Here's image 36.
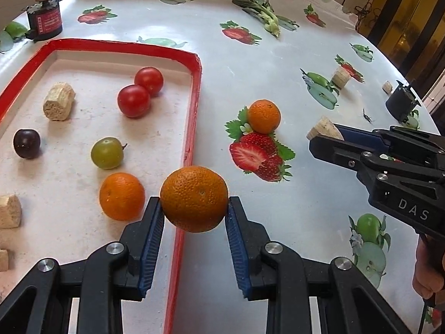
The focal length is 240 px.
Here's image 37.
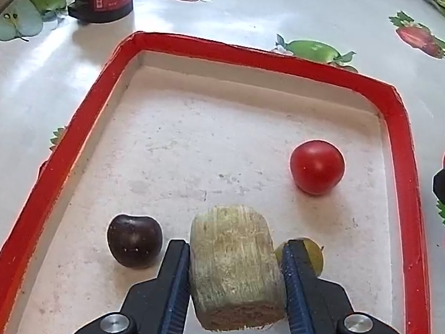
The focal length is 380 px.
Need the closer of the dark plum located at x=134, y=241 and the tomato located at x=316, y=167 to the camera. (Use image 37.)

The dark plum

